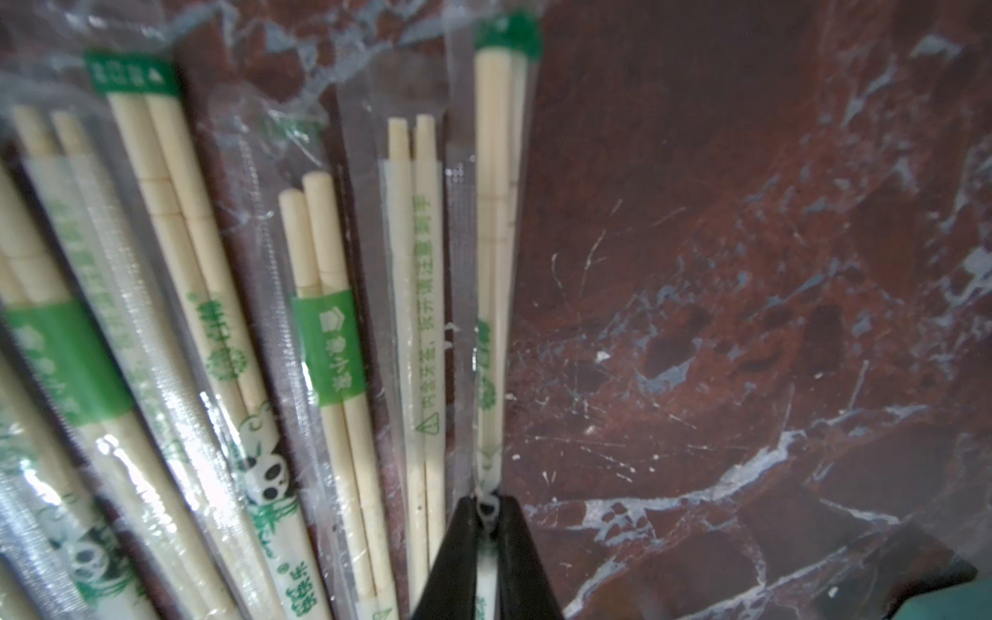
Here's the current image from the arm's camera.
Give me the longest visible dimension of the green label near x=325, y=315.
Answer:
27 millimeters
